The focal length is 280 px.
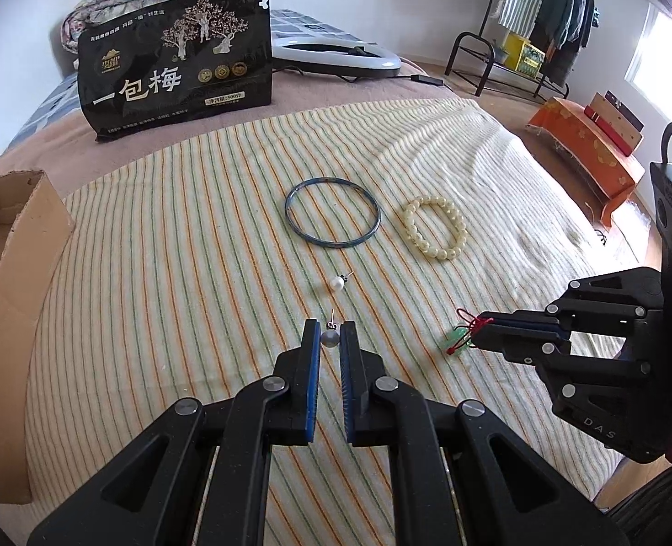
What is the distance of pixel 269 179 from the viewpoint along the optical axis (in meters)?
0.21

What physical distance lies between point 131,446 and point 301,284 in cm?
13.2

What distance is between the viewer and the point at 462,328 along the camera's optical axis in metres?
0.17

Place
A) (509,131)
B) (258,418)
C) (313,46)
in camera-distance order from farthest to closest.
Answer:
1. (509,131)
2. (313,46)
3. (258,418)

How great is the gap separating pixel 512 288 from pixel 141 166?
1.115ft

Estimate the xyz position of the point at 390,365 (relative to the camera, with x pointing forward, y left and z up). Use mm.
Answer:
(153, -31, -53)

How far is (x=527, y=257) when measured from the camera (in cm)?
21.6

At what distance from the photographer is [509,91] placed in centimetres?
160.0

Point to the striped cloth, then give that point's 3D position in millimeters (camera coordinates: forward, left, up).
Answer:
[189, 243], at (172, 98, 19)

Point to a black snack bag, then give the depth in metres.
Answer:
(176,65), 0.207 metres

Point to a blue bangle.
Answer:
[332,211]

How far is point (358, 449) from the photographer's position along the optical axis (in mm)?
127

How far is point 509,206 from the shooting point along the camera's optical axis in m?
0.25

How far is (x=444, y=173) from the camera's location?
25.1 cm

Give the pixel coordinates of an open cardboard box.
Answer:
(11, 253)

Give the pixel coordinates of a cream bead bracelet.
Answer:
(436, 235)

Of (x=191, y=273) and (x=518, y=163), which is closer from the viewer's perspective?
(x=191, y=273)

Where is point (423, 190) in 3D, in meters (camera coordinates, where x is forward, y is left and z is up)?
(0.232, -0.077, 0.071)

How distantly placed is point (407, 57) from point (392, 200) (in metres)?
1.96

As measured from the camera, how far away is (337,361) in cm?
15.0

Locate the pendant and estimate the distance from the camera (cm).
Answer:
[457, 340], 16.6 cm

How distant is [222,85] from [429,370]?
32.9 cm

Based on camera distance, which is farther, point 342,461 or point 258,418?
point 342,461
